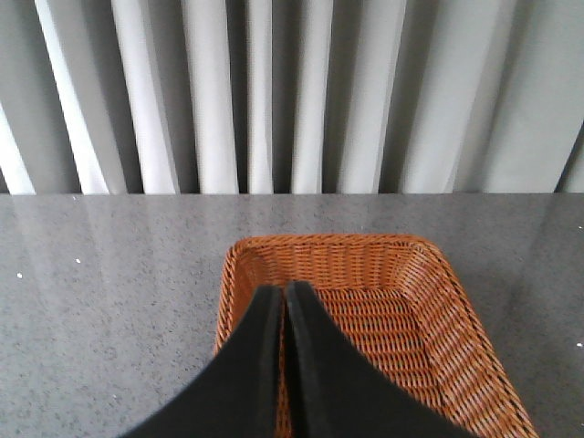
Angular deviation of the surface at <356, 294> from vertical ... 85 degrees
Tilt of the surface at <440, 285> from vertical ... 22 degrees
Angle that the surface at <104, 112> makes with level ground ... 89 degrees
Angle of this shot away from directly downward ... 54 degrees
